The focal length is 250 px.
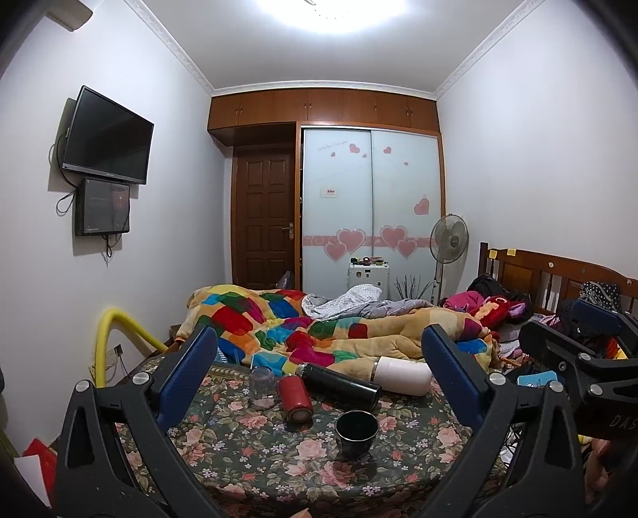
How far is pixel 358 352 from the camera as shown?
854 mm

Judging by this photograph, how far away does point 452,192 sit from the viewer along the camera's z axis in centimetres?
212.1

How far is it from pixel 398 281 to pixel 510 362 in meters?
1.641

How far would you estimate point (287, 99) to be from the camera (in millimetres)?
2157

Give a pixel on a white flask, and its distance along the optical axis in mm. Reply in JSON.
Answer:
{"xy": [403, 375], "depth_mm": 471}

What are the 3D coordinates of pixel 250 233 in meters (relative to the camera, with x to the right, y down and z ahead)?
(-0.848, -0.287, 2.950)

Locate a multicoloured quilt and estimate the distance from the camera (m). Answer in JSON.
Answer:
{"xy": [287, 323], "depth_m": 1.099}

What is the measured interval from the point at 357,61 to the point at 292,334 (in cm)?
226.4

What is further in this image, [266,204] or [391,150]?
[266,204]

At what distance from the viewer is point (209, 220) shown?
2.503m

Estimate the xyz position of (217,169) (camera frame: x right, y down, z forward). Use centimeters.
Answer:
(-121.3, -103.7, 262.1)

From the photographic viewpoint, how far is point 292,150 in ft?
9.261

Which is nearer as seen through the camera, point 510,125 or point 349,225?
point 510,125

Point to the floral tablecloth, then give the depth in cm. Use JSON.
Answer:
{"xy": [247, 450], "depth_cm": 33.2}

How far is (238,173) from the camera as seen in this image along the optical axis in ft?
9.401

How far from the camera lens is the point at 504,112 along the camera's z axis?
1.098 metres

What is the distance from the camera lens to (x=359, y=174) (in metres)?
2.290

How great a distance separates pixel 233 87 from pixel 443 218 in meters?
2.501

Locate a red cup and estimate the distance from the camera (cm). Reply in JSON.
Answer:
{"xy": [295, 398], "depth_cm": 42.9}

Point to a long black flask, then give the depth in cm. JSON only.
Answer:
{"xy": [339, 385], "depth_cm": 47.3}

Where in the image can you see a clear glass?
(262, 387)

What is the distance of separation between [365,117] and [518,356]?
2.384 m

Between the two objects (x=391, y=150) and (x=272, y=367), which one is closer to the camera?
(x=272, y=367)
